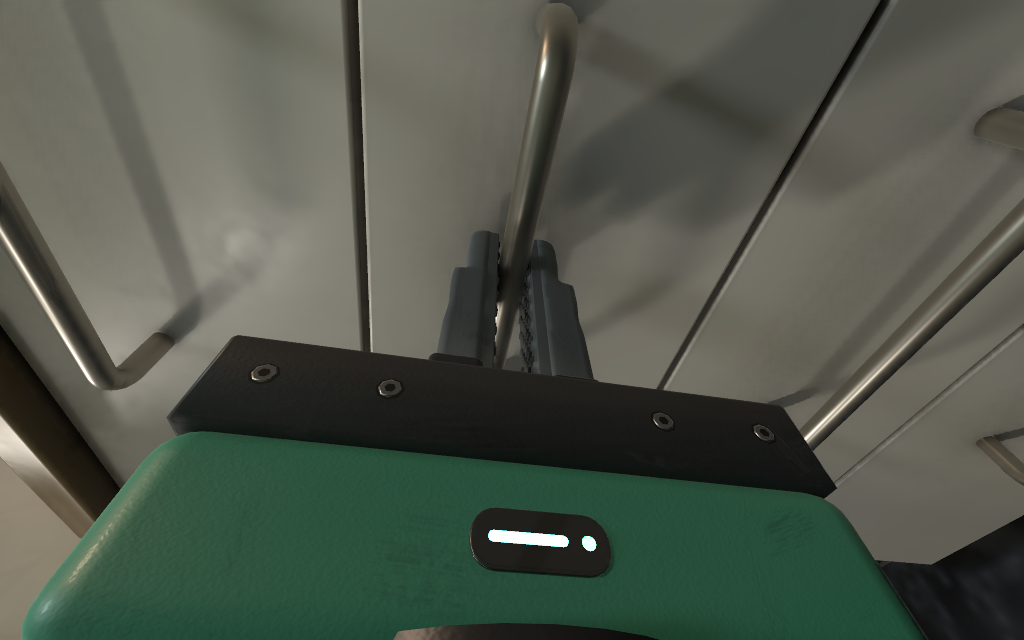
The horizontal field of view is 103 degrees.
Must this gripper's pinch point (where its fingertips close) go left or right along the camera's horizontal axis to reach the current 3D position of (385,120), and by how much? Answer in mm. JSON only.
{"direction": "left", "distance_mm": 43}

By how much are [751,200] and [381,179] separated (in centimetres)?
14.5

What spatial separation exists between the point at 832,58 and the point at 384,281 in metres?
0.18

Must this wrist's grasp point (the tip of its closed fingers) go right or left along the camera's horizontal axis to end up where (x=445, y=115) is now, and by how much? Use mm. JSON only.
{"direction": "left", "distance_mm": 22}

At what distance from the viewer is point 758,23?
12.9 centimetres

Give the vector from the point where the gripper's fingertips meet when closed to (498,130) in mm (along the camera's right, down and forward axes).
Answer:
(-4, -43, -16)

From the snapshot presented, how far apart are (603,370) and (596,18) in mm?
154

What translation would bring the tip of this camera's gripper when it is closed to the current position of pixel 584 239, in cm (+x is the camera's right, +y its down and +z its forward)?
(3.2, -0.9, 1.1)

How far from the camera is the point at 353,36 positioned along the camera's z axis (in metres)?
0.14

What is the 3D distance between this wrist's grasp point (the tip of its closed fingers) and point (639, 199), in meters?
0.06

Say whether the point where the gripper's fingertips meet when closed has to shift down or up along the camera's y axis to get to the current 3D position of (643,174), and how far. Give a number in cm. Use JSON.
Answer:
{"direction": "up", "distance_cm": 3.1}

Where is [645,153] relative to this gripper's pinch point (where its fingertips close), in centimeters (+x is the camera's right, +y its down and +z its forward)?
(5.1, -3.7, -1.1)

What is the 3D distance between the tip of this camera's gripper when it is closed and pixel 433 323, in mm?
59

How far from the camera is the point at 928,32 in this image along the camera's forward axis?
0.428 feet

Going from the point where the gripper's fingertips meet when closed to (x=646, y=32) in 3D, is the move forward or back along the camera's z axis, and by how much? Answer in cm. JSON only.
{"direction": "back", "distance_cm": 3.3}

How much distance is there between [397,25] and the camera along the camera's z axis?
128 mm

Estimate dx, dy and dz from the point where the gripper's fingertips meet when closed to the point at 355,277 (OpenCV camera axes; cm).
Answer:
(-6.9, 0.6, 2.2)

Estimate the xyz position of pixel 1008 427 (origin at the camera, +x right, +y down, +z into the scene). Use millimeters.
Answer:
(305, 66, 253)

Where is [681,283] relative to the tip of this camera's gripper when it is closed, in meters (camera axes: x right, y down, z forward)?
(0.078, 0.008, 0.024)

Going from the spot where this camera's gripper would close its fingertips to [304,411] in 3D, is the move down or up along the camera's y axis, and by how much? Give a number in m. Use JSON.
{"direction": "down", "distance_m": 0.039}
